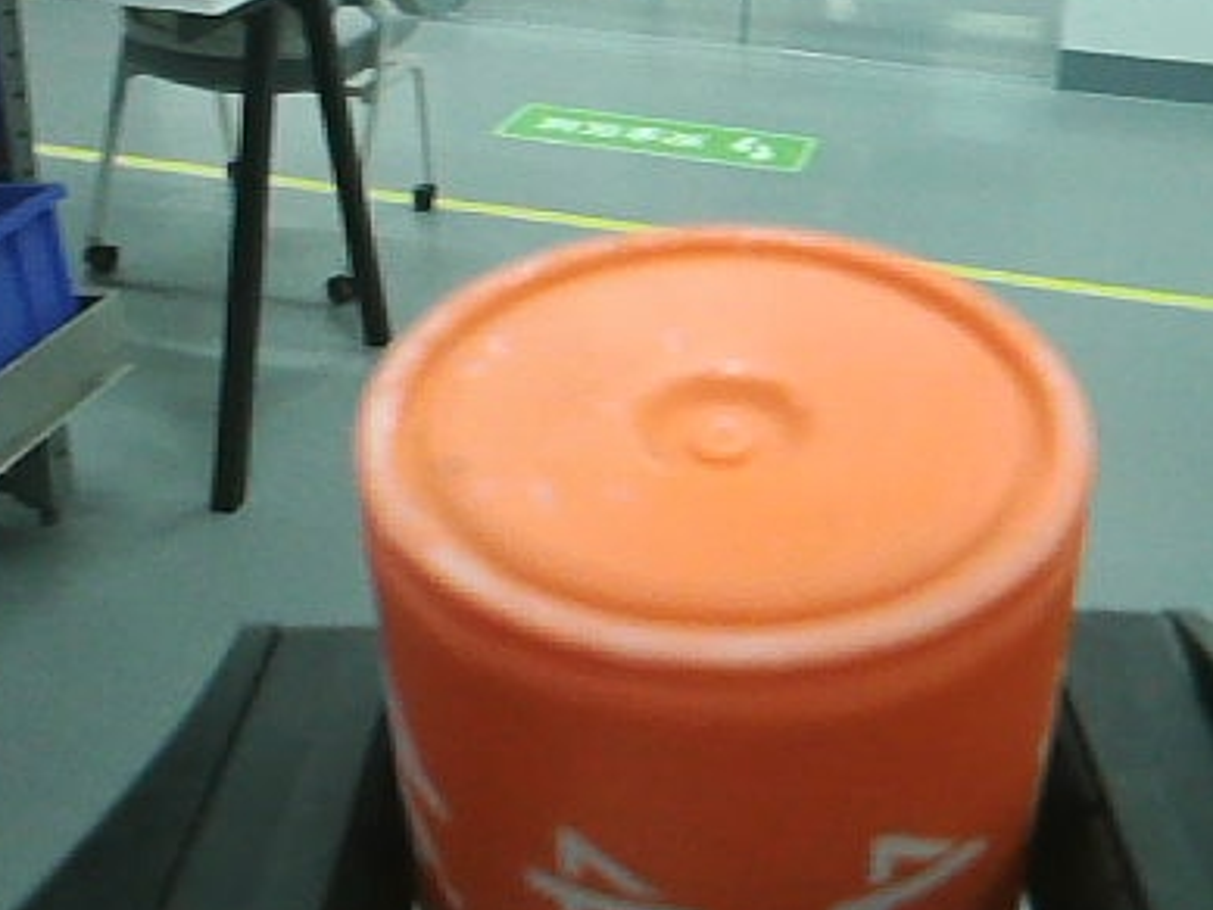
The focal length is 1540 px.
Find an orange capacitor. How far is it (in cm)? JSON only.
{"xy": [724, 500], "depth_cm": 8.2}
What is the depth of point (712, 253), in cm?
10.1
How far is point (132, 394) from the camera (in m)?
2.386
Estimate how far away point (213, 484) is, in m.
2.105
